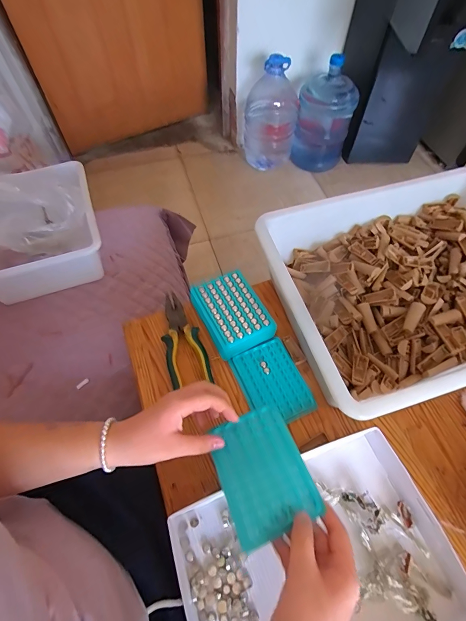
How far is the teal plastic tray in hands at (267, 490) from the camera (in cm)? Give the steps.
Edge pixels: (224, 422), (280, 536)
True size ≈ 14.3 cm
Size in pixels = √((280 - 224)² + (536 - 422)²) = 127 px
Focal length ≈ 320 px
Distance from the camera = focal length · true size / size in pixels = 320 · 14.3 / 127 = 36.0 cm
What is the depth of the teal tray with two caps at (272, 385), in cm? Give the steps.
Edge pixels: (254, 347), (290, 422)
True size ≈ 12.9 cm
Size in pixels = √((290 - 254)² + (422 - 347)²) = 83 px
Distance from the camera = focal length · true size / size in pixels = 320 · 12.9 / 83 = 49.7 cm
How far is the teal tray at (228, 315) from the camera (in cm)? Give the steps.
Edge pixels: (214, 278), (252, 348)
True size ≈ 13.1 cm
Size in pixels = √((252 - 214)² + (348 - 278)²) = 80 px
Distance from the camera = focal length · true size / size in pixels = 320 · 13.1 / 80 = 52.4 cm
